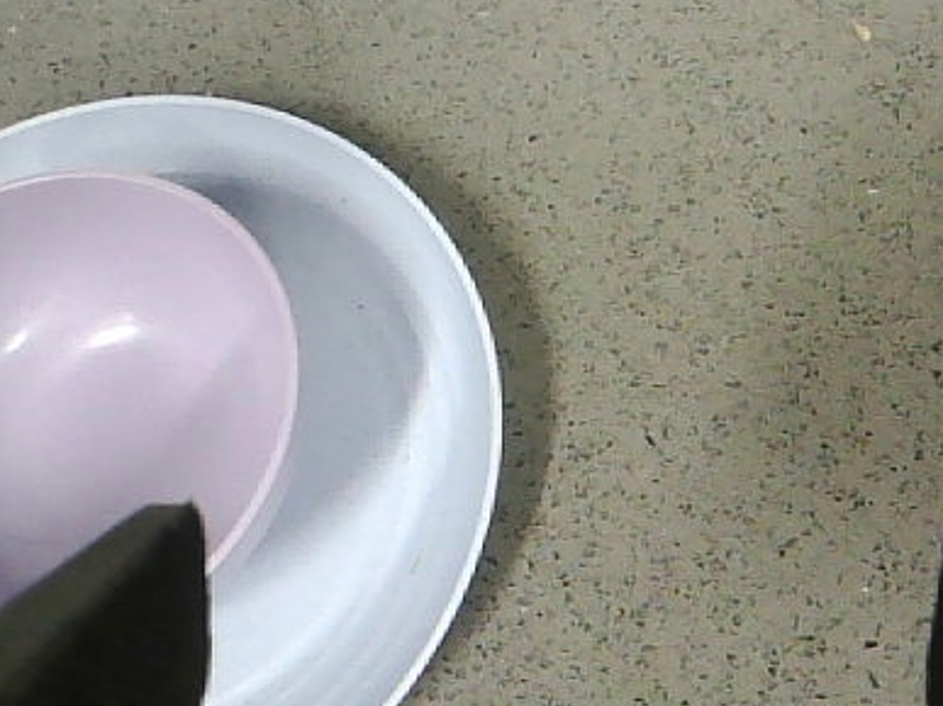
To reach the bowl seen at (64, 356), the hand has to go left.
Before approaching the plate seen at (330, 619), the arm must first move 67 millimetres to the left and 131 millimetres down.
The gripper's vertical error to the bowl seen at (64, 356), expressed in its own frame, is 79 millimetres down.
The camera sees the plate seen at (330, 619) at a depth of 328 millimetres.
